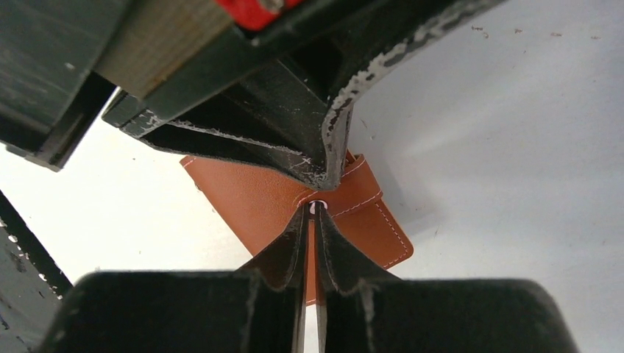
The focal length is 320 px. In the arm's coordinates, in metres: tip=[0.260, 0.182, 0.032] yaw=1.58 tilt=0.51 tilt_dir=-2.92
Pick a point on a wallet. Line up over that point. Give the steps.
Wallet: pixel (256, 198)
Spot straight below the gripper: (313, 203)
Gap right in the picture ≈ -0.030 m
Gap up in the picture ≈ -0.001 m
Picture right, in the arm's axes = (cos(yaw), sin(yaw)) = (cos(1.58), sin(1.58)) = (-0.009, 1.000)
Picture up, in the arm's axes = (-sin(yaw), cos(yaw)) = (-1.000, -0.009)
Move = gap right · picture right + gap up · picture up = -0.030 · (-0.009, 1.000) + (-0.001) · (-1.000, -0.009) = (0.001, -0.030) m
Goal = tip + move = (0.260, 0.182) + (0.001, -0.030) = (0.261, 0.152) m
Distance to move = √(0.001² + (-0.030)²) = 0.030 m
Lined up before moving (within 0.02 m)? 0.030 ≥ 0.02, so no
